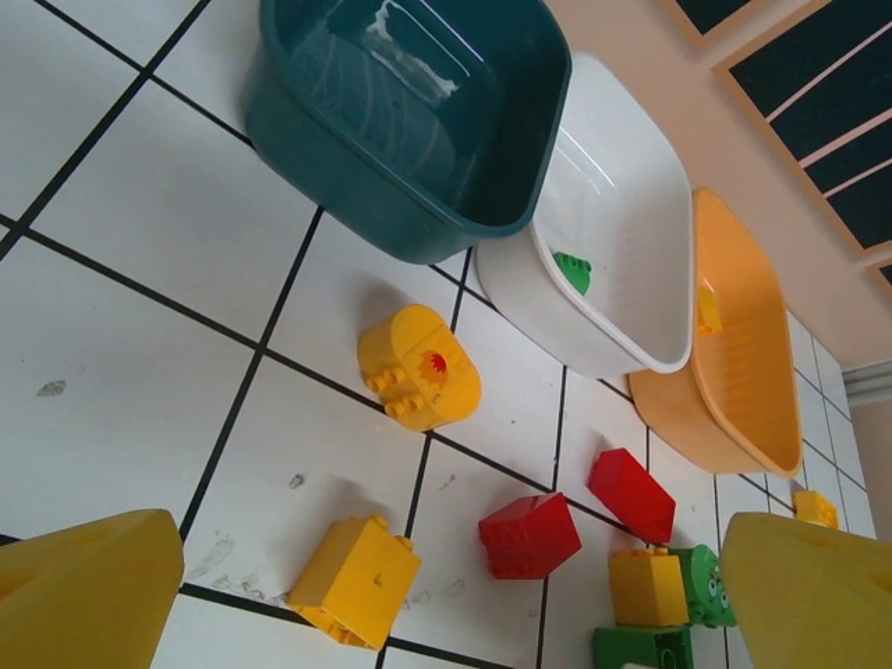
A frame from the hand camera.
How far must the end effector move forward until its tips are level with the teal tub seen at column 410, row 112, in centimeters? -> Looks like 32.3 cm.
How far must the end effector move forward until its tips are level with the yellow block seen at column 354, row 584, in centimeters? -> Looks like 7.7 cm.
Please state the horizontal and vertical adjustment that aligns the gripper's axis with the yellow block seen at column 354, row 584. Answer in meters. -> Go 0.036 m left and 0.105 m down.
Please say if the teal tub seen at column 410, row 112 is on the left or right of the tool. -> The answer is left.
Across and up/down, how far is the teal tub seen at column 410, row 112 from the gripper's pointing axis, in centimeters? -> Shift 2.5 cm left and 4.4 cm up.
